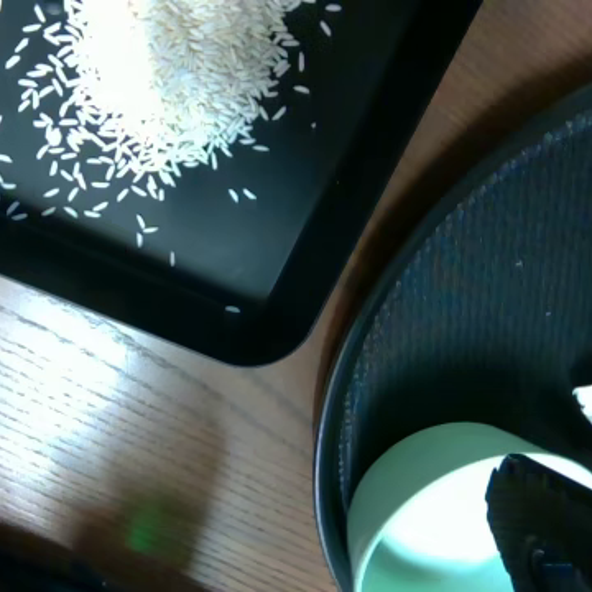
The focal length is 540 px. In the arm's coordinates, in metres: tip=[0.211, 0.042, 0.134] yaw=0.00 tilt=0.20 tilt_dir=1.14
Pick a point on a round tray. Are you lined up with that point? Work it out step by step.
Round tray: pixel (568, 280)
Going straight down, the gripper lands at: (205, 283)
Error right in the image: about 0.167 m
Error up in the image: about 0.000 m
Image right, in the arm's axes = (cos(yaw), sin(yaw)) = (cos(0.00), sin(0.00)) = (1.000, 0.000)
Image up, in the arm's axes = (-sin(yaw), cos(yaw)) = (0.000, 1.000)
Move = error right * image right + error up * image up = 0.167 * (1.000, 0.000) + 0.000 * (0.000, 1.000) = (0.167, 0.000) m
New position = tip + move = (0.211, 0.042) + (0.167, 0.000) = (0.378, 0.042) m
Distance to move = sqrt(0.167^2 + 0.000^2) = 0.167 m
Lined up (within 0.02 m)? 0.167 >= 0.02, so no
